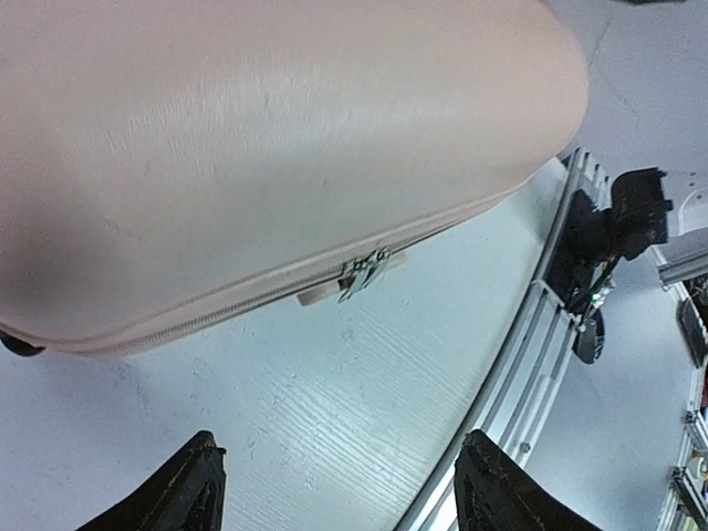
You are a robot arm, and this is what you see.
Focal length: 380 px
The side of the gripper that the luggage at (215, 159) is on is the left.
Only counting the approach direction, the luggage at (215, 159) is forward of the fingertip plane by 0.04 m.
